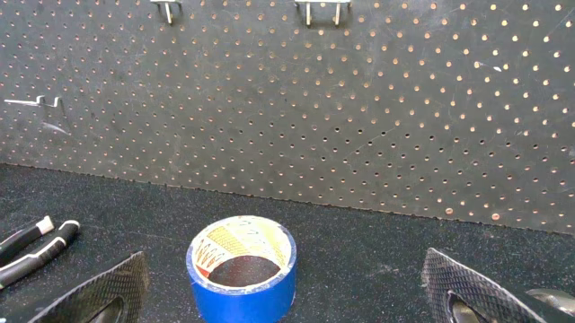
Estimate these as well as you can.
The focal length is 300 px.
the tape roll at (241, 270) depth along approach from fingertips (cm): 13.4
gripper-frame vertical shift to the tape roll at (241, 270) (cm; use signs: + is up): -15.8
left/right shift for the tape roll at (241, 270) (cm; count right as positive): -4.7
